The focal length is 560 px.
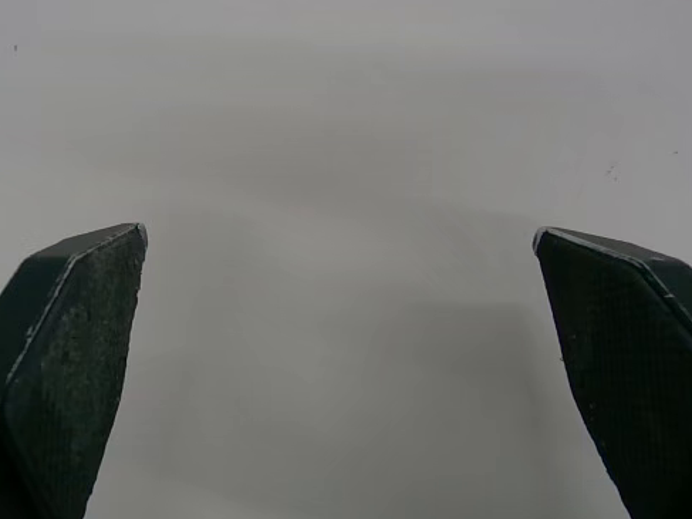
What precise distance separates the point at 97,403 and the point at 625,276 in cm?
7.2

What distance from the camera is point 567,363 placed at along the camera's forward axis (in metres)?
0.088

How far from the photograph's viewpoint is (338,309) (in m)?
0.119

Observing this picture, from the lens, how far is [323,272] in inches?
4.92

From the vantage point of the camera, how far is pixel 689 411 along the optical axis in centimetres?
6.3

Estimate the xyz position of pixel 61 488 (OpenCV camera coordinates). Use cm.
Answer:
(-3.4, 2.7, 6.2)

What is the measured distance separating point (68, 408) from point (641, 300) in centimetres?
7.1

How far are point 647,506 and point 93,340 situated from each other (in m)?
0.074

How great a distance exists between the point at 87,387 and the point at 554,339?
0.246 feet

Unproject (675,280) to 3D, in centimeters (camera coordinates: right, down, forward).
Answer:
(4.0, 0.3, 6.9)

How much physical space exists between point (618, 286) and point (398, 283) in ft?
0.167

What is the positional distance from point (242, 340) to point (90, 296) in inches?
1.97

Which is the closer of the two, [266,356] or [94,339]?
[94,339]

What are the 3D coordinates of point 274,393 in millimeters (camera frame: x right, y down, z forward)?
(-15, 27, 111)

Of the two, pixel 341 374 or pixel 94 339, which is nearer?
pixel 94 339

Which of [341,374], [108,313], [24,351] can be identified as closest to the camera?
[24,351]

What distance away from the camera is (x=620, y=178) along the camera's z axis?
0.125 meters

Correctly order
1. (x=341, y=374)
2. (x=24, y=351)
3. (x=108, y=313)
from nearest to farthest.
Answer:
1. (x=24, y=351)
2. (x=108, y=313)
3. (x=341, y=374)

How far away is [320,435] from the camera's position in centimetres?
10.5

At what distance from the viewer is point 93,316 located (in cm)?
7.2

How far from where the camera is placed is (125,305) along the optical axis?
8.6cm

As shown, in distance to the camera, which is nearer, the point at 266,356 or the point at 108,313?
the point at 108,313

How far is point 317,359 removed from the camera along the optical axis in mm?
114
